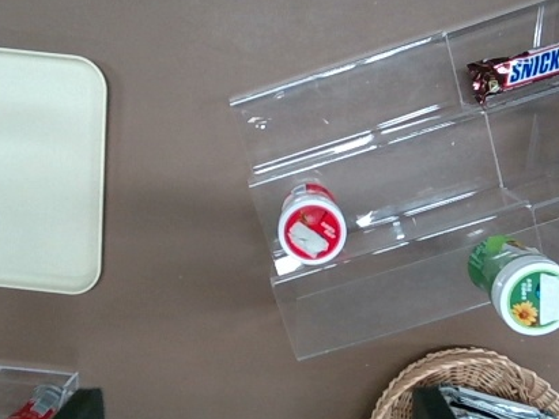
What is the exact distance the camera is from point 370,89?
547 mm

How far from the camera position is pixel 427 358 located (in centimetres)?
59.9

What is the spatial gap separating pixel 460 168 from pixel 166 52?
1.078ft

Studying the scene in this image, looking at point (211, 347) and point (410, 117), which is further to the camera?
point (211, 347)

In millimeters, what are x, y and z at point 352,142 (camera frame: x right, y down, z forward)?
(76, -70, 558)

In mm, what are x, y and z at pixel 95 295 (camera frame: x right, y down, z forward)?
(-204, 96, 610)

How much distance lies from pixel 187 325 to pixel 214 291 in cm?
5.2

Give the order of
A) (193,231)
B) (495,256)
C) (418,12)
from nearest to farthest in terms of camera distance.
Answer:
(495,256)
(418,12)
(193,231)

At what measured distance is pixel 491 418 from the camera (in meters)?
0.54

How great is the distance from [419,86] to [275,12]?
0.16m

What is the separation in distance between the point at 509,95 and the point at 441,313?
8.75 inches

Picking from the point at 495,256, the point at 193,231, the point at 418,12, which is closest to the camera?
the point at 495,256

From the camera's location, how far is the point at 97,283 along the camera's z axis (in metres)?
0.61

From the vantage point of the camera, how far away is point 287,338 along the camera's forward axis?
1.997 ft

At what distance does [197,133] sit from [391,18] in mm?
229

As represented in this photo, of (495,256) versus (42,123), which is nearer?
(495,256)

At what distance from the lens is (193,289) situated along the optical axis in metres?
0.60

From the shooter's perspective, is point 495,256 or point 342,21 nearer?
point 495,256

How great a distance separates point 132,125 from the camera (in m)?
0.57

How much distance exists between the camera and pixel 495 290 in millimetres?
359

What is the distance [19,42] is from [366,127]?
1.196ft

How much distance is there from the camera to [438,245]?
1.848ft

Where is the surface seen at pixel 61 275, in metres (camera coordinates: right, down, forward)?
(-0.239, 0.073, 0.604)
